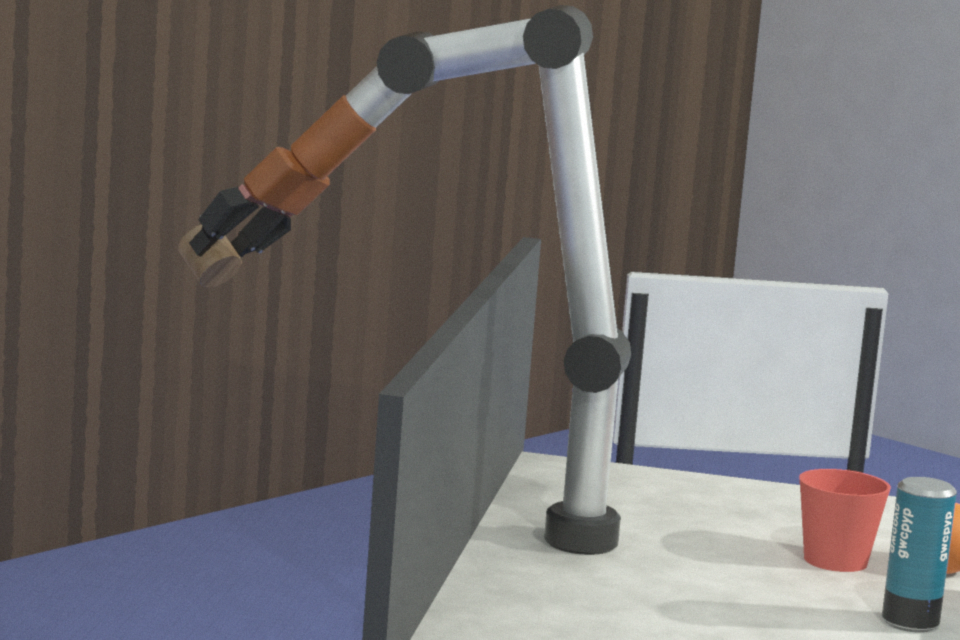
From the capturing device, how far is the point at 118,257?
181.92 inches

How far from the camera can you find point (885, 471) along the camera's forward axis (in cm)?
572.4

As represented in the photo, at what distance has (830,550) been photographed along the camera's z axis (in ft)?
7.193

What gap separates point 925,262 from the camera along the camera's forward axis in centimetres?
590.9

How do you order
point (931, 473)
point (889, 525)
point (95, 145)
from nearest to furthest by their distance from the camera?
1. point (889, 525)
2. point (95, 145)
3. point (931, 473)

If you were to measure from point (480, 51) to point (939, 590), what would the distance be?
2.157ft

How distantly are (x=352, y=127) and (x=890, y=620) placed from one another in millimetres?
691

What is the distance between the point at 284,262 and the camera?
4983 millimetres

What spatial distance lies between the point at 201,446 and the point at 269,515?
225 millimetres

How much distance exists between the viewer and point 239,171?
4826 mm

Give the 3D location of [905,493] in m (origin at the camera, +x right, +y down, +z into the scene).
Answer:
(0.383, 0.156, 2.024)

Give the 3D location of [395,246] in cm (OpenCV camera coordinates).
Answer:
(-19.7, -17.1, 524.5)

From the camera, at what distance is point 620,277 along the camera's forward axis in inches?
233.32

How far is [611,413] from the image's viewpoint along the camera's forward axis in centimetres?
217.9

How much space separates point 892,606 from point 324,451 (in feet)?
10.639

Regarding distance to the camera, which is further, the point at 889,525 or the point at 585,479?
the point at 889,525

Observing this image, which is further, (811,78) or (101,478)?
(811,78)
